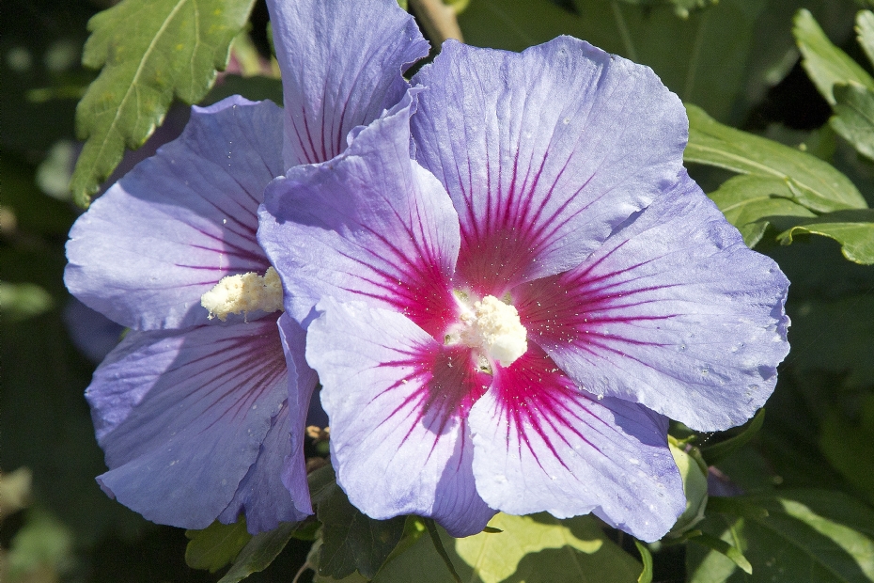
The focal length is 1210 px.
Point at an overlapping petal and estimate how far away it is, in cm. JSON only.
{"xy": [543, 151], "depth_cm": 21.2}
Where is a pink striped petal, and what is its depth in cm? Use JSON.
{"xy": [667, 315], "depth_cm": 20.9}
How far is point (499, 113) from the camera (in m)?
0.21
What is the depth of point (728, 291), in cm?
20.6
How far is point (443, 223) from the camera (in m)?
0.21
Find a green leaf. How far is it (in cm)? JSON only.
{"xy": [770, 164], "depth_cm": 26.6}
